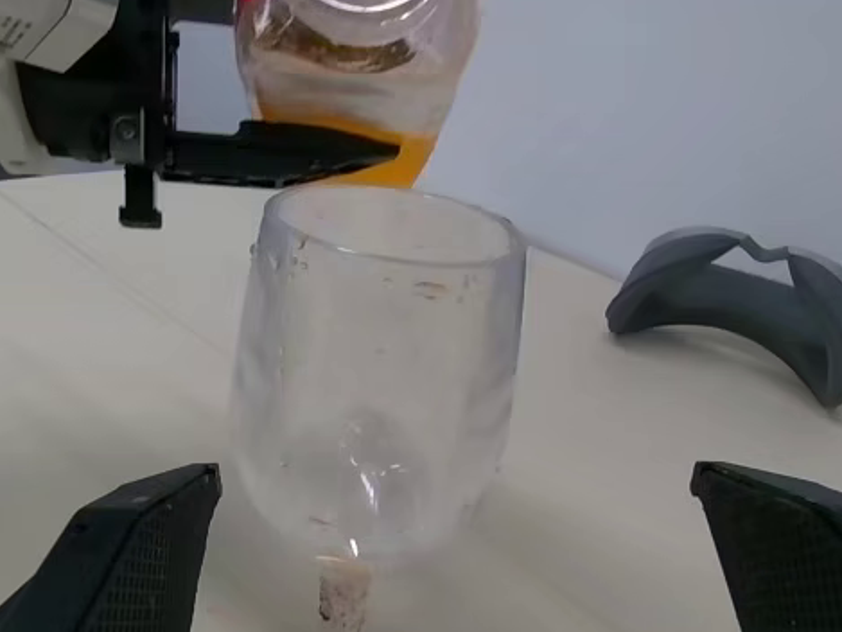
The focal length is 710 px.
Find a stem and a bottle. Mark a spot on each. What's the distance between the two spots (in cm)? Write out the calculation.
Stem: pixel (345, 580), depth ≈ 19.6 cm
Bottle: pixel (361, 60), depth ≈ 19.2 cm
Gap in the image plane ≈ 14.4 cm
Depth gap = 19.6 - 19.2 = 0.4 cm
Total distance = √(gap in the image plane² + depth gap²) = √(14.4² + 0.4²) = 14.4 cm
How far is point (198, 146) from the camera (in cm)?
19.7
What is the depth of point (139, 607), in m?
0.073
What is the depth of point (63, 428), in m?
0.360
